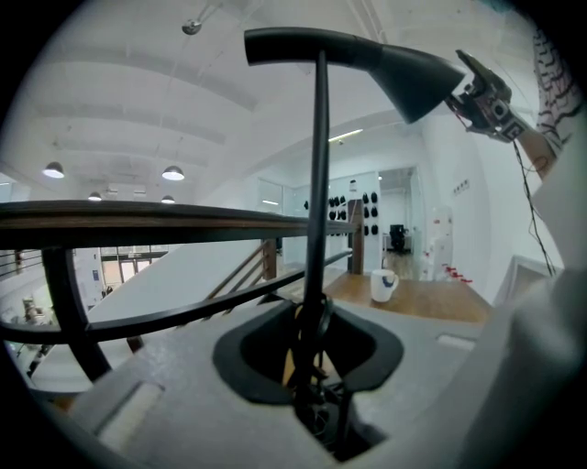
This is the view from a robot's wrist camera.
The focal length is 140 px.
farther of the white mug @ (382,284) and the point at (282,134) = The point at (282,134).
